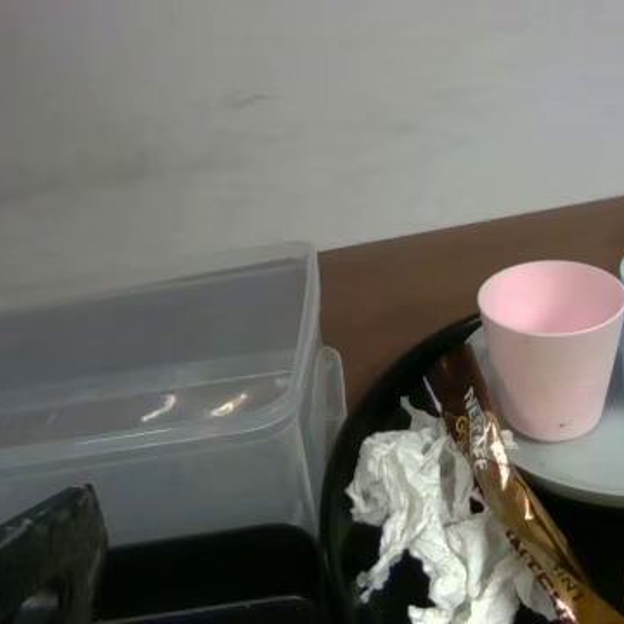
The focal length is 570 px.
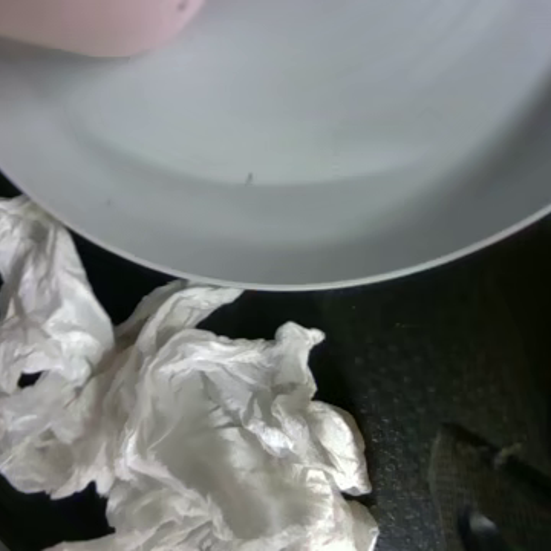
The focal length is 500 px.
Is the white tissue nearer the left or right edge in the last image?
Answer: left
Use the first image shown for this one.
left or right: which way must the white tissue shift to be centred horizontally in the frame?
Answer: left
